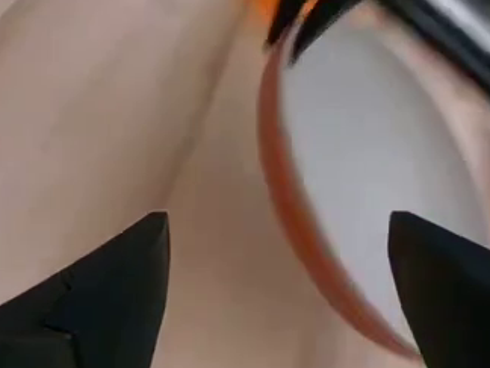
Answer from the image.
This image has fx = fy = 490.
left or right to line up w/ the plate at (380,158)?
Confirmed: right.
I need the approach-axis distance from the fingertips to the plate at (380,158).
Something like 0.192 metres.
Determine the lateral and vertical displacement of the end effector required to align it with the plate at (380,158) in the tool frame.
It's 0.077 metres right and 0.061 metres down.
